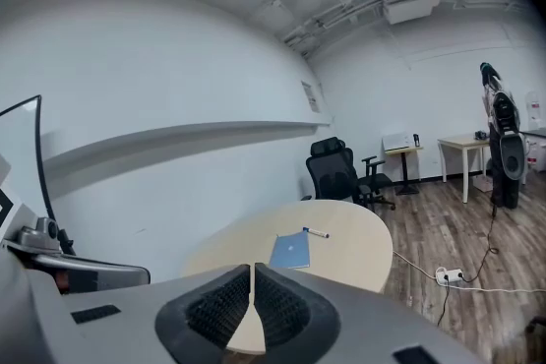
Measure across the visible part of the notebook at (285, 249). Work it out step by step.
Physical span ≈ 15.2 cm
Endpoints: (272, 250), (309, 248)
Span in the image = √((309 - 272)² + (250 - 248)²) = 37 px
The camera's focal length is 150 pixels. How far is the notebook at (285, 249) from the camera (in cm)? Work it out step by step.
Depth = focal length × physical span / span in the image = 150 × 15.2 / 37 = 61.6 cm
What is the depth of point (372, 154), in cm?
245.6
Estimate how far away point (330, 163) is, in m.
1.57
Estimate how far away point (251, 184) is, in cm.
133.4
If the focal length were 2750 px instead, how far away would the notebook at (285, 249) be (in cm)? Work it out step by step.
Depth = focal length × physical span / span in the image = 2750 × 15.2 / 37 = 1129.7 cm
